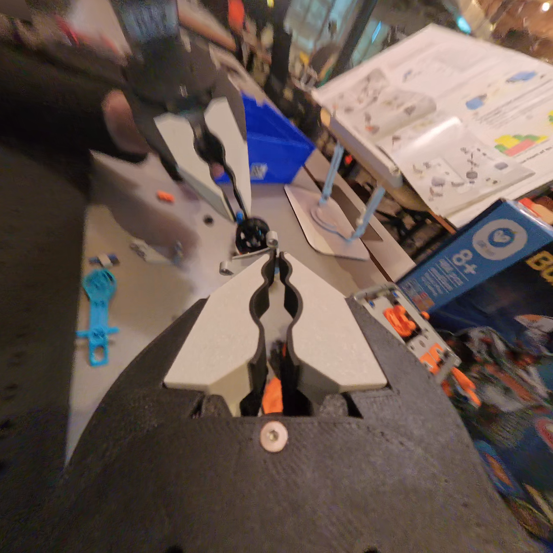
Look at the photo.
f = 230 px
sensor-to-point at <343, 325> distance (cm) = 8.2
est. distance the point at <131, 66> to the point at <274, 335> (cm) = 28.6
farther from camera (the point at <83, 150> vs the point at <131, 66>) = point at <83, 150>
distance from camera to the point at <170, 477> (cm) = 4.3
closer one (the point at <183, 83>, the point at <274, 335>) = point at <183, 83>
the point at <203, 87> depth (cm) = 19.5
